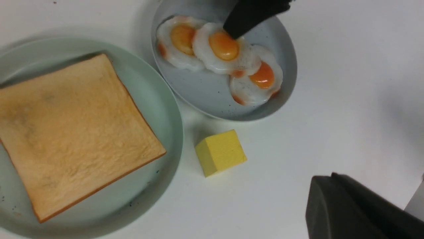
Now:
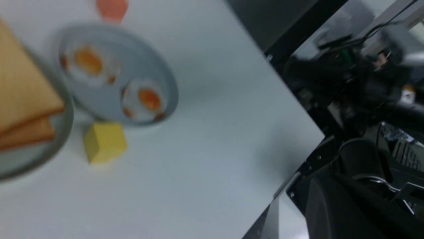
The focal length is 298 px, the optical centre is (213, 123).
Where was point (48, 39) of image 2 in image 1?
[138, 18]
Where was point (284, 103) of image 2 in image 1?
out of view
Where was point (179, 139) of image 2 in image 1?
[301, 122]
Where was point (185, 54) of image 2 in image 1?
out of view
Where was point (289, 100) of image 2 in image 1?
out of view
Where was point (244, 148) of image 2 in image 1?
[384, 116]
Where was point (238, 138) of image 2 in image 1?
[376, 102]
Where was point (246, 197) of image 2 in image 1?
[389, 185]
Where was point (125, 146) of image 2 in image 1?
[244, 160]
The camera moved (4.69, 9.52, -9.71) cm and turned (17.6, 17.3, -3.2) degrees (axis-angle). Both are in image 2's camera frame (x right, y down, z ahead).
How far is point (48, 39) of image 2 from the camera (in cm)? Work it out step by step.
Match in image 1: (138, 18)
Lens distortion: small
Corrected for the turn = (138, 18) rotated by (-17.6, -17.3, 3.2) degrees = (43, 101)
Disparity in y = 101 - 39 = 62 px
Pixels from centre = 101 - 123 = -22 px
Depth = (focal length * move down - pixels from centre * move ahead) / disparity = (298 * 9.52 - (-22) * (-9.71)) / 62 = (2836.96 - 213.62) / 62 = 2623.34 / 62 = 42.3 cm
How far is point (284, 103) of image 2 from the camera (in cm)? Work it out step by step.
Match in image 1: out of view, so can't triangulate
Estimated depth ≈ 79.5 cm
